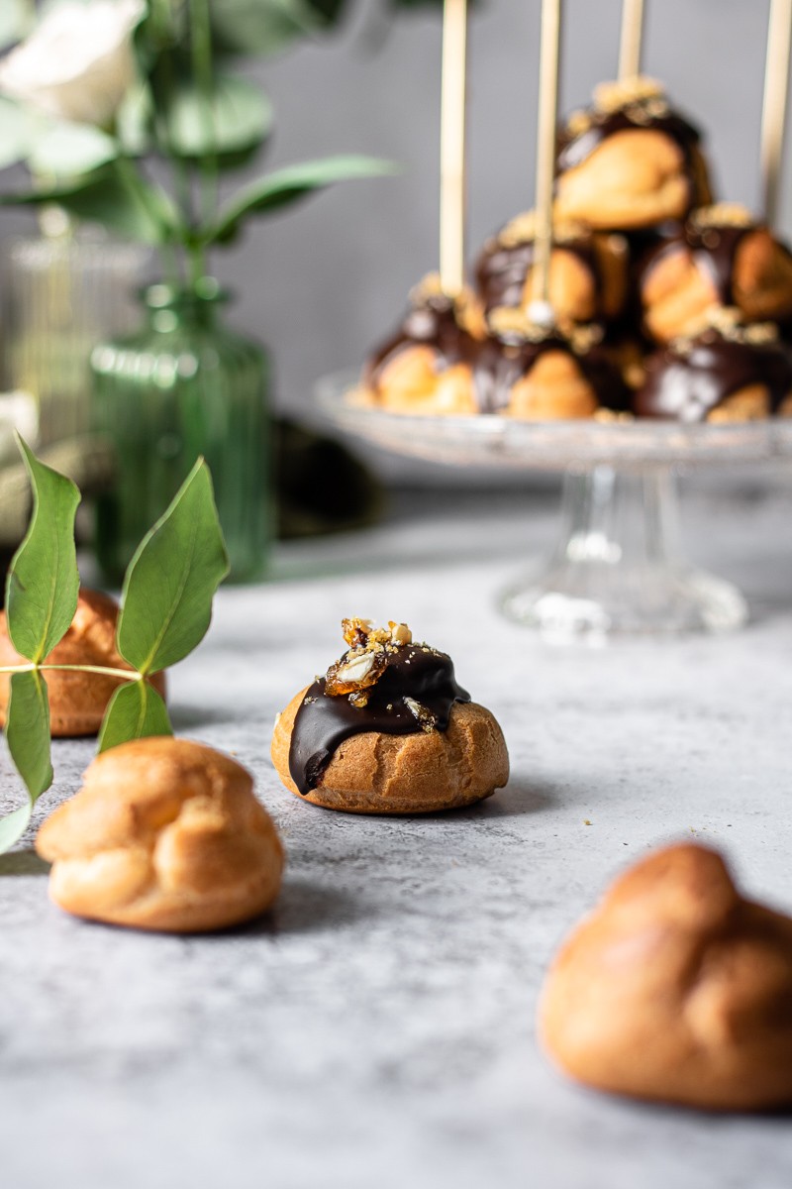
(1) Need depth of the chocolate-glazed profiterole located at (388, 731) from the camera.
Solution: Approximately 54.8 cm.
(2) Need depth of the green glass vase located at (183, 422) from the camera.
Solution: Approximately 79.8 cm.
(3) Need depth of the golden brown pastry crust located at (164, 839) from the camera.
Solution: Approximately 48.5 cm.
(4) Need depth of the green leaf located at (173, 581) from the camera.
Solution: Approximately 53.6 cm.
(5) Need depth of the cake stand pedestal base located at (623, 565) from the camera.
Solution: Approximately 77.6 cm.
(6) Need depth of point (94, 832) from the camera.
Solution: Approximately 48.7 cm.
